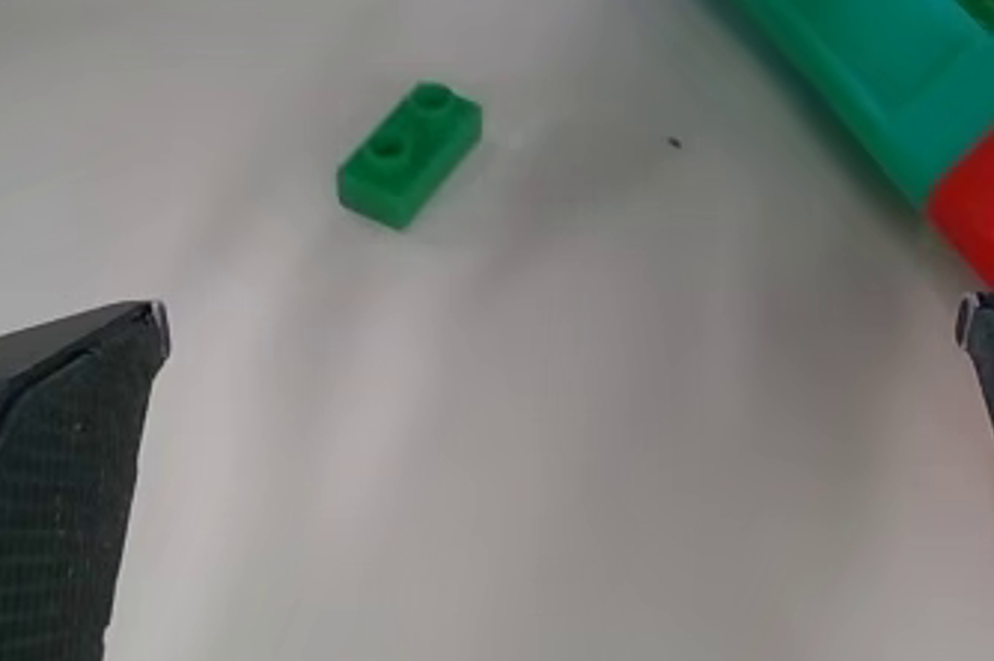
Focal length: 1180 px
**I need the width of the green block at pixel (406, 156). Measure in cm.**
2 cm.

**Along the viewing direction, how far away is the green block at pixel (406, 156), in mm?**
234 mm.

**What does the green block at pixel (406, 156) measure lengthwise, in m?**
0.03 m.

